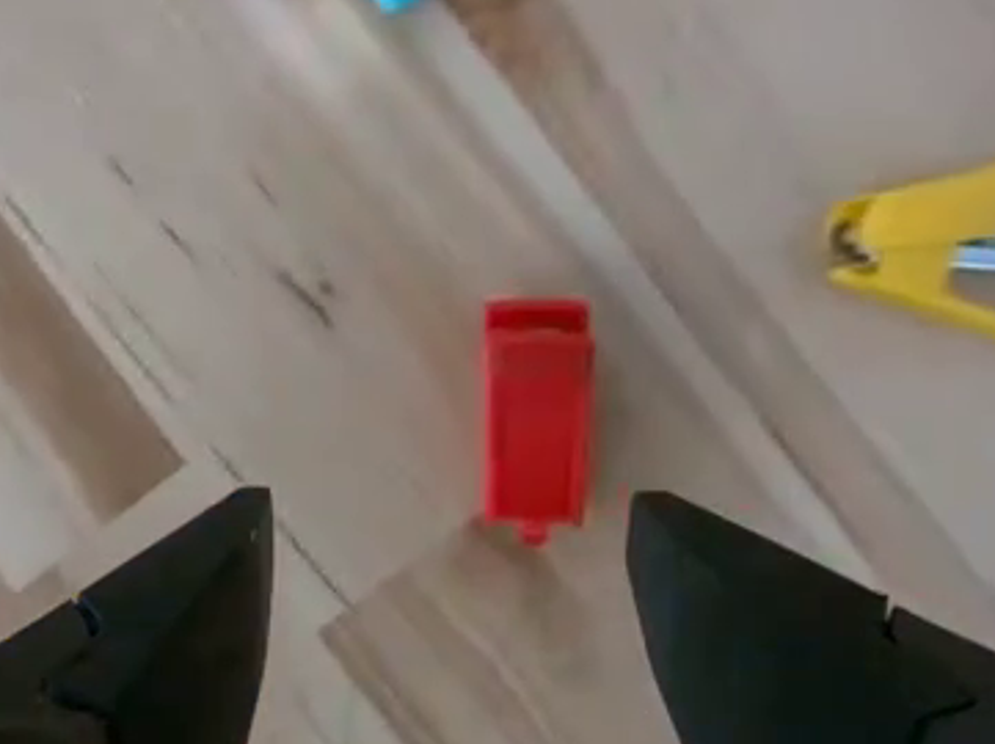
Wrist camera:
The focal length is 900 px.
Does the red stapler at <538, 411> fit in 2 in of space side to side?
yes
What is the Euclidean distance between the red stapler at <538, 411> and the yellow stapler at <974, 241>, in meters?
0.073 m
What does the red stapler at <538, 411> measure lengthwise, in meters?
0.043 m
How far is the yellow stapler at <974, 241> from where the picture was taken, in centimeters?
13.9 cm
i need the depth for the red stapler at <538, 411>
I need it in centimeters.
14.6 cm
